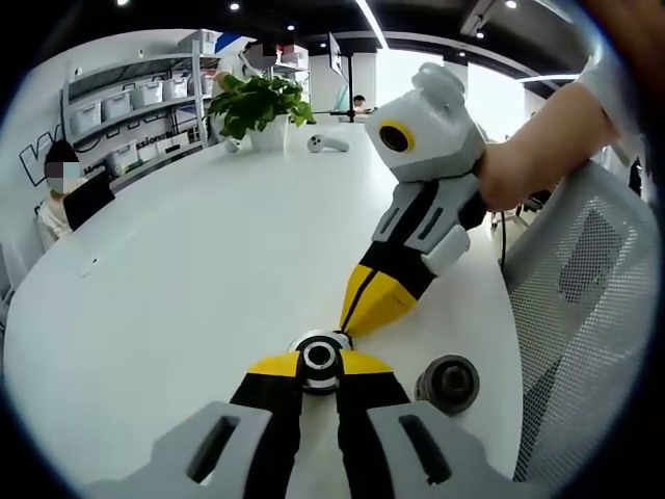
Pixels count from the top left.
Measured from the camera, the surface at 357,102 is 371.1cm away.
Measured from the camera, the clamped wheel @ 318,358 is 12.4cm away.
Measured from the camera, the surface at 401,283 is 12.1cm away.
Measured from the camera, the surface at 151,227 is 30.0cm away.
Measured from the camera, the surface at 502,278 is 19.4cm away.
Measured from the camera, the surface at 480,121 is 330.4cm away.
